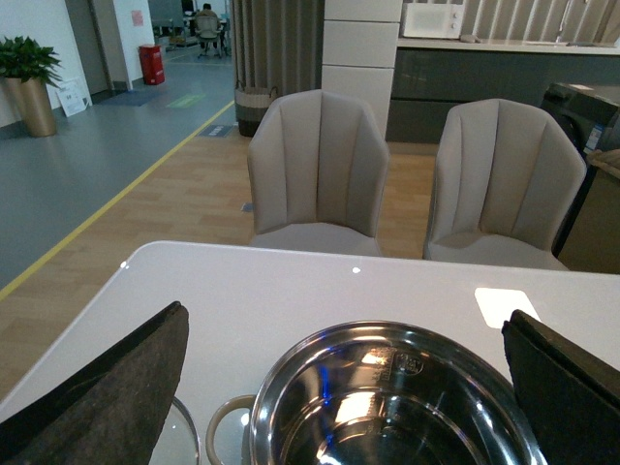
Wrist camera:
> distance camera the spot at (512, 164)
Estimated at 129.1 cm.
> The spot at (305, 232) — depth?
Depth: 142.0 cm.
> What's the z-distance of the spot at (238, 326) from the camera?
Somewhere near 60.8 cm.
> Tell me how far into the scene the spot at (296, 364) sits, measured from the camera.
It's 36.6 cm away.
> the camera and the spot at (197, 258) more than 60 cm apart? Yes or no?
yes
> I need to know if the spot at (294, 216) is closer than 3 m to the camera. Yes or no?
yes
